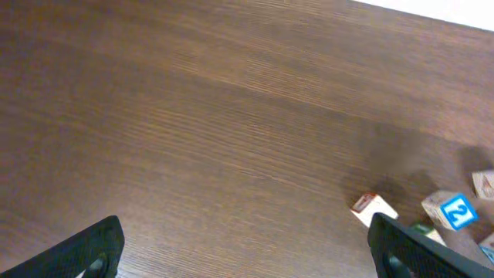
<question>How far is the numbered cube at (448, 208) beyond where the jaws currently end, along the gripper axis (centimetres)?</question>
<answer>13.7</answer>
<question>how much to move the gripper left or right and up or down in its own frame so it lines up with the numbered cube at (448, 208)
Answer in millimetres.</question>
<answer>right by 217, down by 111</answer>
